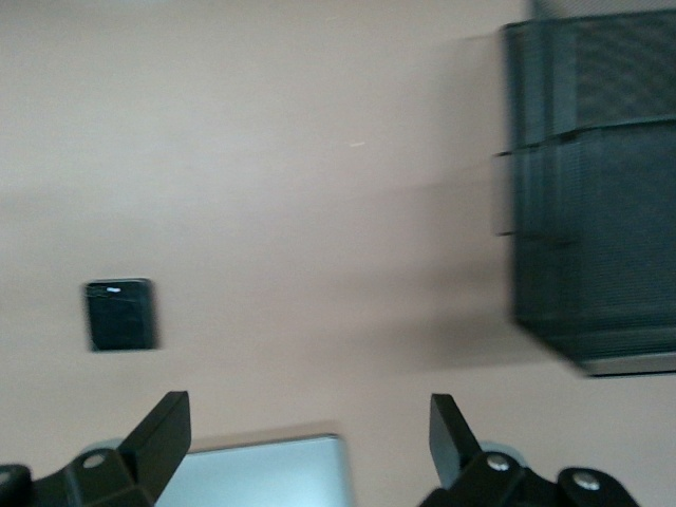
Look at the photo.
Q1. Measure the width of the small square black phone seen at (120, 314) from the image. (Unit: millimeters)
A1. About 75 millimeters across.

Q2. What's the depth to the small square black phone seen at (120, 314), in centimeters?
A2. Depth: 46.2 centimeters.

